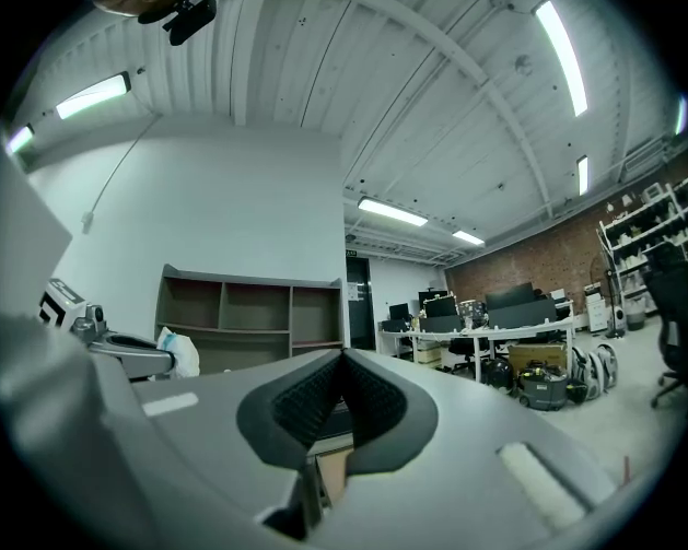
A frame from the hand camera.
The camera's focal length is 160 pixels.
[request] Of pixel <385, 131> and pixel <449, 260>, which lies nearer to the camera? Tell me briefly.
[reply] I'd say pixel <385, 131>.
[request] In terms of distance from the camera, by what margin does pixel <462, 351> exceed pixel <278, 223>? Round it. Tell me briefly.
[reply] 1.2 m more distance.
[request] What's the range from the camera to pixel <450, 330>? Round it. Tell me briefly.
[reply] Maybe 2.1 m.
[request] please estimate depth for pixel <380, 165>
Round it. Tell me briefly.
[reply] 1.8 m from the camera.
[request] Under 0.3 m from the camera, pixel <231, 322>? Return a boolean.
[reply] false
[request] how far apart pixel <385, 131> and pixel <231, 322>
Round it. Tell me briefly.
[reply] 2.1 m or so.
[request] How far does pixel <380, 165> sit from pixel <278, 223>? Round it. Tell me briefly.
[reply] Straight line: 1.6 m.
